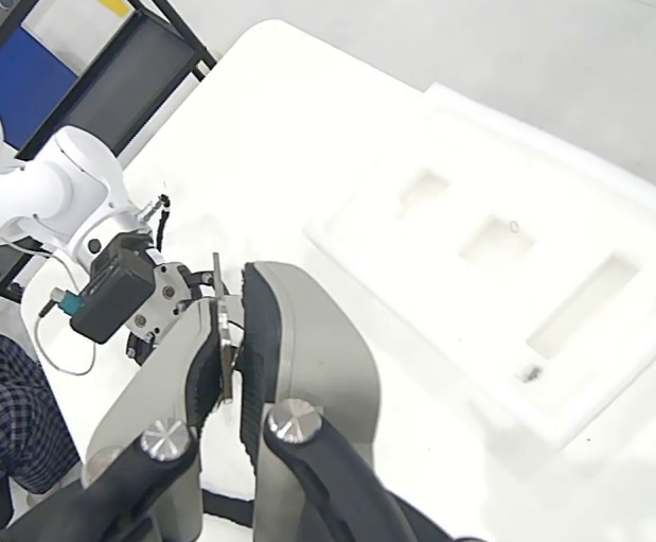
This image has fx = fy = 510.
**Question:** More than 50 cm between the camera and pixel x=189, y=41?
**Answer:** Yes

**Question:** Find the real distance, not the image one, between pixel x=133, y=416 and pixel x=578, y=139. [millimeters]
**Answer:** 1275 mm

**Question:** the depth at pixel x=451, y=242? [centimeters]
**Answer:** 48.2 cm

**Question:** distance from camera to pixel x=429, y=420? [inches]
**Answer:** 18.1 in

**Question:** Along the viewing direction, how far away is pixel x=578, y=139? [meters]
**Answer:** 1.184 m

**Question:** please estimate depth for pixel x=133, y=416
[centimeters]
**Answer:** 8.8 cm

